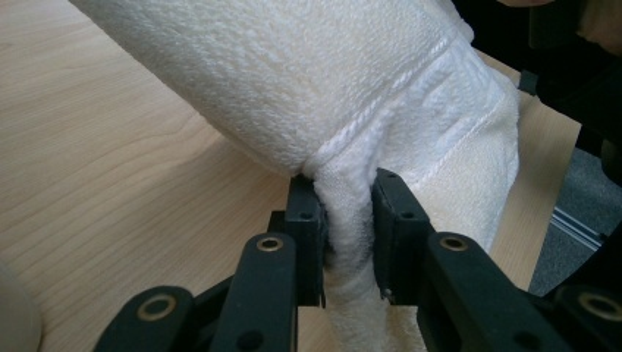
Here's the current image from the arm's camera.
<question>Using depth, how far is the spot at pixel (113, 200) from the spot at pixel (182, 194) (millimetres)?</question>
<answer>About 39mm</answer>
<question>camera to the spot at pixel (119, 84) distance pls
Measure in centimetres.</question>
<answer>About 24.8cm</answer>
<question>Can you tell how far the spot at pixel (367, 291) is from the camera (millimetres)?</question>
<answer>About 90mm</answer>
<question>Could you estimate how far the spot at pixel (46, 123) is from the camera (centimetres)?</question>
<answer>About 21.4cm</answer>
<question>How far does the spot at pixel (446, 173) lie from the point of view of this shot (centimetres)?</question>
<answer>About 12.2cm</answer>
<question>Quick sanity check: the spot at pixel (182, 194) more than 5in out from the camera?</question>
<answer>Yes</answer>
